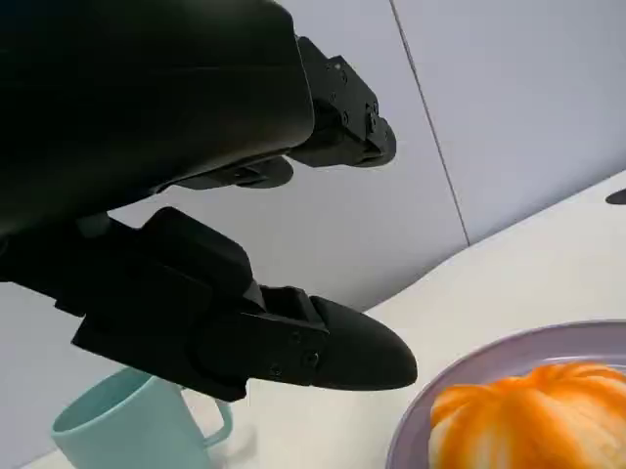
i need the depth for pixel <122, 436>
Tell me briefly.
Relative to the camera, pixel <122, 436> sits at a depth of 234 mm.
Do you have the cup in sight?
Yes
